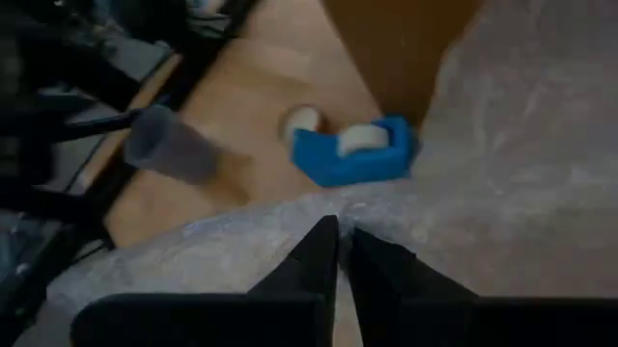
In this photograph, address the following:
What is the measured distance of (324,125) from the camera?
391 mm

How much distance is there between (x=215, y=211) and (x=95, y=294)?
18.4cm

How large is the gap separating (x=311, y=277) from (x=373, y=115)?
32.2 cm

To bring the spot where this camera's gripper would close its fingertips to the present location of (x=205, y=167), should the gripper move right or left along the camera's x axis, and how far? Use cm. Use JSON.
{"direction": "left", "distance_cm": 16.4}

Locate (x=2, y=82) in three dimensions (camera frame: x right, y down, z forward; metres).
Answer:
(-0.231, -0.070, 0.233)

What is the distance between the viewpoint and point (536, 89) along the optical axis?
0.938 ft

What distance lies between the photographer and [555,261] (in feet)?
0.784

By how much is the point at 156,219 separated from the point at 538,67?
51.8 cm

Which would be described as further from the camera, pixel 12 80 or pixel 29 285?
pixel 29 285

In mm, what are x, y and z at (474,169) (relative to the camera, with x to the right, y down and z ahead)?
(152, -5, 287)

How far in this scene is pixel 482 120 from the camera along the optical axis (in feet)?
0.966

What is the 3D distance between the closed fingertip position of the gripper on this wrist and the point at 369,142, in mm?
192

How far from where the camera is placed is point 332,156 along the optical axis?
31.5 cm

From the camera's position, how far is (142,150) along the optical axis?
1.379 ft

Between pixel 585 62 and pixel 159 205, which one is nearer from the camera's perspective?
pixel 585 62

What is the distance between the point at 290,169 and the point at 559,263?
0.276 metres

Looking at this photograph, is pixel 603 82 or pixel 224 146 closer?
pixel 603 82

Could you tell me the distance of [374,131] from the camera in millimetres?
293

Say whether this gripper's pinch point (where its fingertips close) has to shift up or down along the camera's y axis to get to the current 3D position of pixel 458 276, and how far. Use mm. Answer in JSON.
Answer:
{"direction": "down", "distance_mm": 67}

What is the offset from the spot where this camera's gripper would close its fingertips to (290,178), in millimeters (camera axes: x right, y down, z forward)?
(-35, -14, 276)

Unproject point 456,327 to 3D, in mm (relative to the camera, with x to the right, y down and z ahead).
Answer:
(19, 19, 39)

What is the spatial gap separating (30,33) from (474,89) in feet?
1.219

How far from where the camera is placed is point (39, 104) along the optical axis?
0.242 meters

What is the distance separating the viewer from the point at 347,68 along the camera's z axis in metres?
0.411

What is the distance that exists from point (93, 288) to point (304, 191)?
0.220 metres
